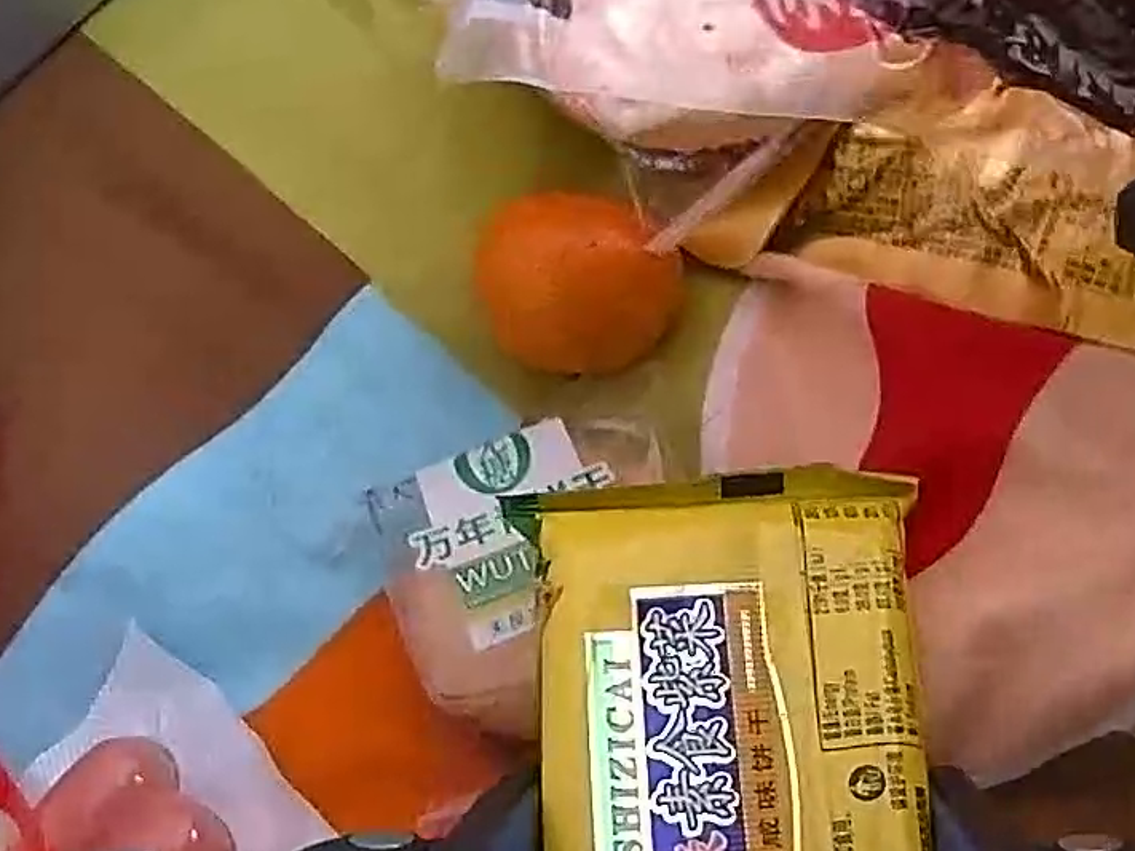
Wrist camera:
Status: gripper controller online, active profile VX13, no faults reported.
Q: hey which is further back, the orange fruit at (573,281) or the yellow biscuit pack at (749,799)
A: The orange fruit.
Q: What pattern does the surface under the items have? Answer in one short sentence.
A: It has large blocks of different plain colours, some with curved edges.
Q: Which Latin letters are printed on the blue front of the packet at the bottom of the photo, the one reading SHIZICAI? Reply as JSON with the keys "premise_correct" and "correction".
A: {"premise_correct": false, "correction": "The packet at the bottom is mainly yellow, and the letters SHIZICAI are on a pale shiny strip beside a dark blue panel."}
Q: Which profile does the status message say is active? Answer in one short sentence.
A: The active profile is VX13.
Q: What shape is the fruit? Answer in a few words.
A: Round, slightly flattened
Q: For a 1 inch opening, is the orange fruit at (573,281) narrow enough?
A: Nope.
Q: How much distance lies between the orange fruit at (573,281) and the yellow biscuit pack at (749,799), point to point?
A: 3.9 inches.
